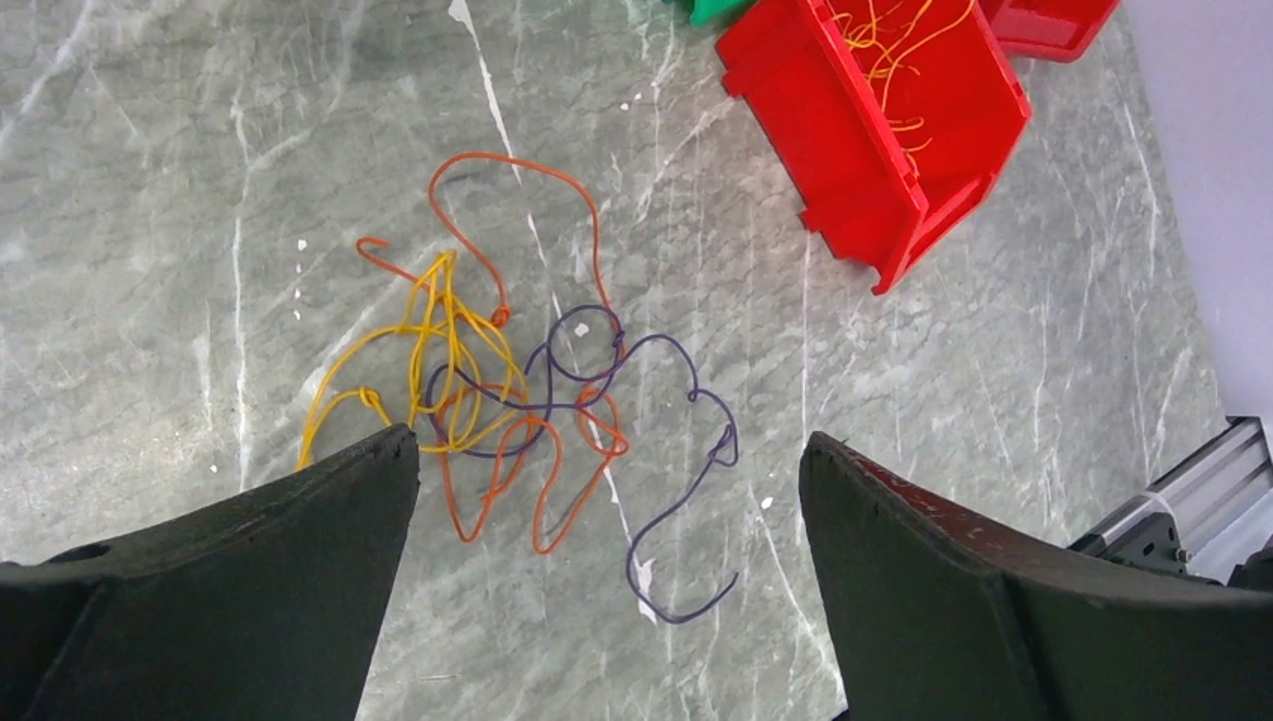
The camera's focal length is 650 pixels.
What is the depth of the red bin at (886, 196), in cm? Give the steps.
Real size ≈ 12.9 cm
Edge pixels: (787, 166), (995, 45)
Size in pixels = √((995 − 787)² + (166 − 45)²) = 241 px
Distance from the camera = focal length × real size ÷ size in pixels = 650 × 12.9 ÷ 241 = 34.8 cm
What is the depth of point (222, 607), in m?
0.08
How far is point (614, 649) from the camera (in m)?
0.32
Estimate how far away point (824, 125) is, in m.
0.34
